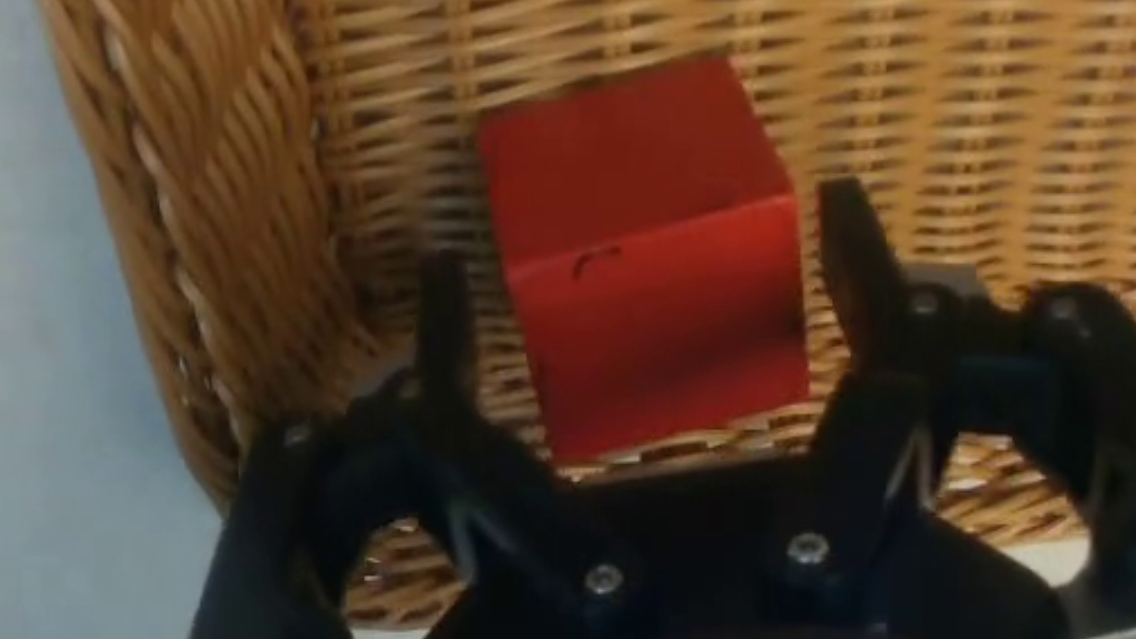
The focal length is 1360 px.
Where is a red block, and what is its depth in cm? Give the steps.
Pixel: (619, 174)
Edge pixels: (610, 82), (699, 431)
Size in the image = √((699 - 610)² + (431 - 82)²) = 360 px
Physical size ≈ 6.8 cm
Depth = focal length × physical size / size in the image = 1360 × 6.8 / 360 = 25.7 cm
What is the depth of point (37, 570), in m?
0.355
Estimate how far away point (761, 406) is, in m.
0.252
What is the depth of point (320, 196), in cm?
27.2
